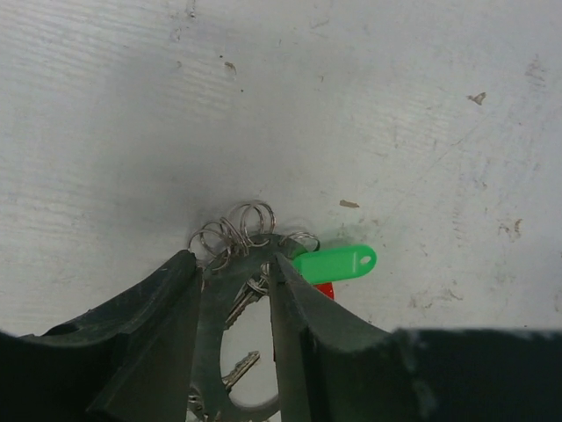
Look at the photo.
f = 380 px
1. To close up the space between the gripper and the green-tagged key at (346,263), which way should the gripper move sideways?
right
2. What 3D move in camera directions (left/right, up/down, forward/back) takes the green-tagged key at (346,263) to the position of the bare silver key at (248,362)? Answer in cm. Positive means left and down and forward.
(5.4, 6.3, 2.0)
